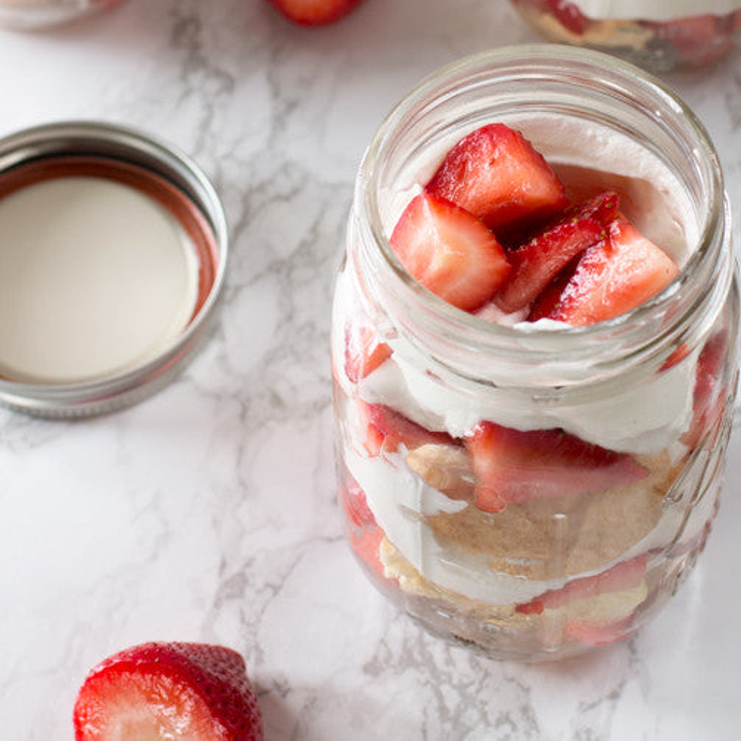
- Measure the straight-line distance from the sliced strawberry at (541, 466) to the glass mason jar at (535, 380). (in cm)
- 2.2 cm
- Give an estimate of the overall length of the glass mason jar at (535, 380). (in cm)
- 12.4 cm
- How wide is the glass mason jar at (535, 380) from the gripper's point of view? (in cm)
- 8.2 cm
- What's the distance from my viewpoint to the sliced strawberry at (541, 466)? (in cm)
- 54.1 cm
